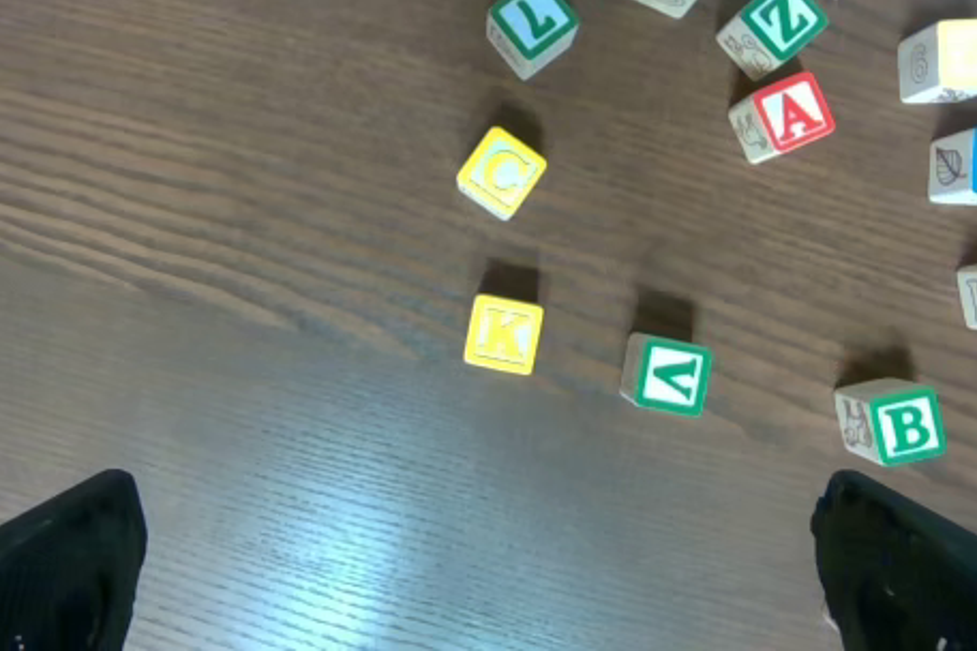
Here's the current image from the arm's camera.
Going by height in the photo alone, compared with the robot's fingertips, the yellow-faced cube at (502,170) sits higher.
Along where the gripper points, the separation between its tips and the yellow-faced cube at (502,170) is 22 cm.
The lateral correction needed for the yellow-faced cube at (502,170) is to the right.
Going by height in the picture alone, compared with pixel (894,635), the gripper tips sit higher.
